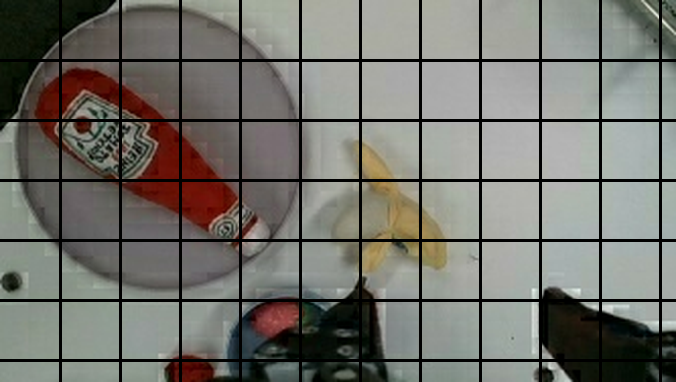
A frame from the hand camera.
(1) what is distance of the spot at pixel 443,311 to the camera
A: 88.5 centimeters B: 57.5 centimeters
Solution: B
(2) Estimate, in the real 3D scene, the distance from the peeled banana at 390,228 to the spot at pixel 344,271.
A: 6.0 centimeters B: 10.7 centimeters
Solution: A
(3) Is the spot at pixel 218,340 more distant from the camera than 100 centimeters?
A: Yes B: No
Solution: B
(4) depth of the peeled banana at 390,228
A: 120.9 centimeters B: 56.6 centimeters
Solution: B
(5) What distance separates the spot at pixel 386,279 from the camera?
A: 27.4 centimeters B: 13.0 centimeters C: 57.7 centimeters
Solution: C
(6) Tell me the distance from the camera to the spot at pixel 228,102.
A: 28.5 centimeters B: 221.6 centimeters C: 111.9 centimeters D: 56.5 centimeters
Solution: D
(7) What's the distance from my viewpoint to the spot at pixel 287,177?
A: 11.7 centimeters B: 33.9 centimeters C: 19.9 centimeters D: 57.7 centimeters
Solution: D
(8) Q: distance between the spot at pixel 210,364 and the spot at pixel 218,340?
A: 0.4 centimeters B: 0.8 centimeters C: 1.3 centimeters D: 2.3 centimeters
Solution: D
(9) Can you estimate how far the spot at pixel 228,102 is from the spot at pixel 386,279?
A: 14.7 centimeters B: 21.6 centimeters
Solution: B
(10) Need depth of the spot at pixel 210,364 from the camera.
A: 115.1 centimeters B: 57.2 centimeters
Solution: B
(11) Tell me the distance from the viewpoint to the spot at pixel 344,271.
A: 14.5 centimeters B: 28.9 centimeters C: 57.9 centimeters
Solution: C
